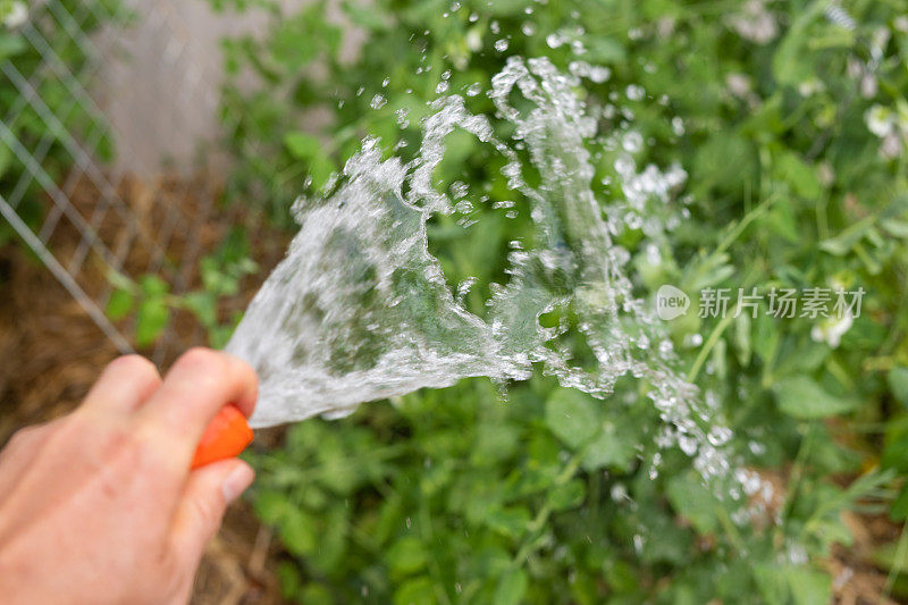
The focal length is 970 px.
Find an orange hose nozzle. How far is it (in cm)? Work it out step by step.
Position in the image: (223, 437)
Edge pixels: (193, 468), (243, 416)
Size in pixels = √((243 − 193)² + (468 − 416)²) = 72 px
True size ≈ 2.8 cm
Distance from the camera = focal length × true size / size in pixels = 970 × 2.8 / 72 = 37.7 cm
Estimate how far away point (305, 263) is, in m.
0.47
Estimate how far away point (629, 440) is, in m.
0.46
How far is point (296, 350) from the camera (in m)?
0.47
